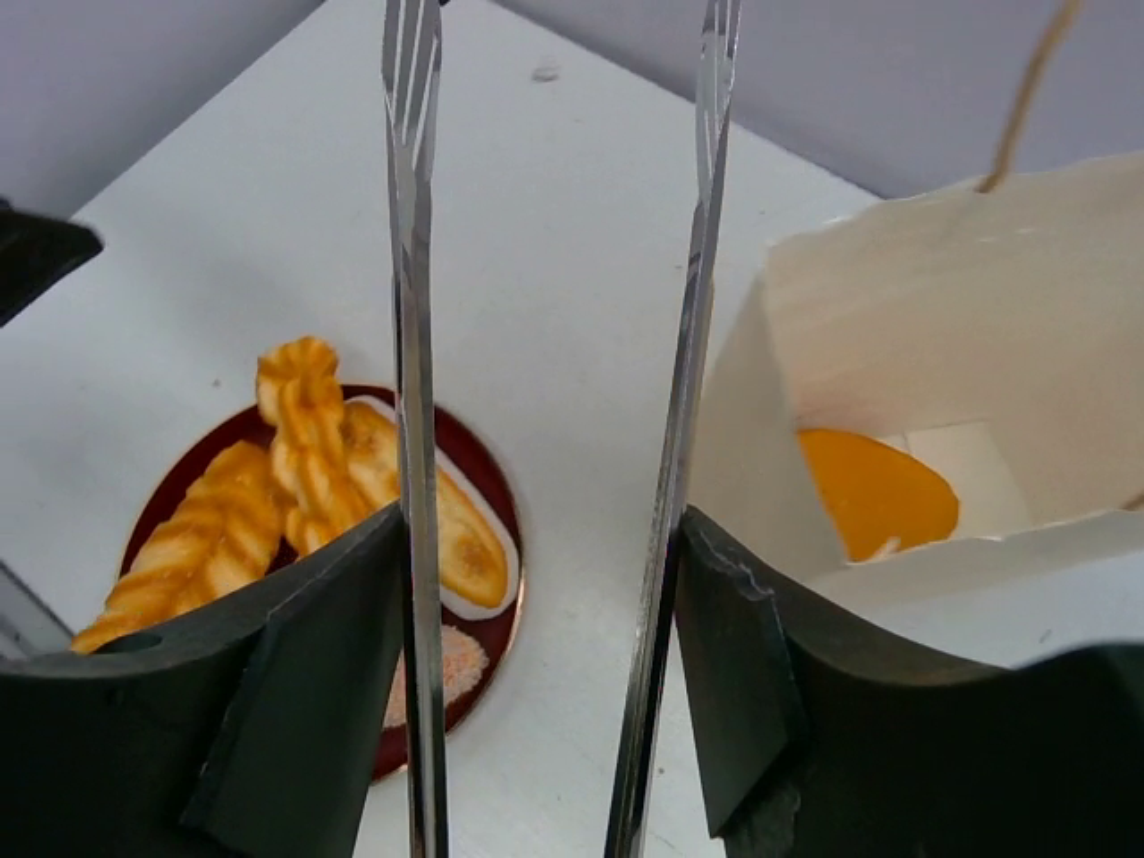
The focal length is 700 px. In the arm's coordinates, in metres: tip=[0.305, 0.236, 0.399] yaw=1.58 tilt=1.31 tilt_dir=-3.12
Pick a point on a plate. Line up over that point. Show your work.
Plate: pixel (471, 456)
Where the gripper would land: (595, 679)
Offset right in the picture ≈ -0.095 m
Offset up in the picture ≈ 0.162 m
Picture right, in the arm's axes = (cos(yaw), sin(yaw)) = (cos(1.58), sin(1.58)) = (-0.009, 1.000)
Picture up, in the arm's axes = (-sin(yaw), cos(yaw)) = (-1.000, -0.009)
Move = offset right * picture right + offset up * picture up = -0.095 * (-0.009, 1.000) + 0.162 * (-1.000, -0.009) = (-0.161, -0.096) m
Target = tip + move = (0.305, 0.236) + (-0.161, -0.096) = (0.144, 0.140) m
Distance to move = sqrt((-0.161)^2 + (-0.096)^2) = 0.187 m
Lined up before moving (within 0.02 m)? 0.187 >= 0.02, so no
